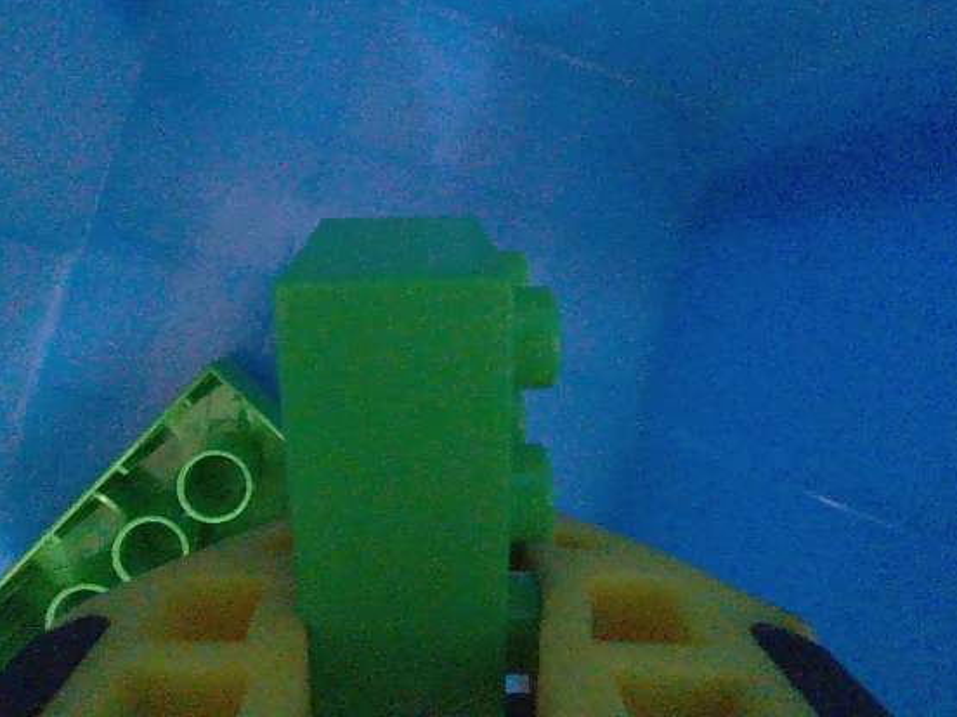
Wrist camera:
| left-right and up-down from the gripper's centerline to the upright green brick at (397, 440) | 0.2 cm to the left, 3.8 cm up. |
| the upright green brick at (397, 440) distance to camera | 5.5 cm. |
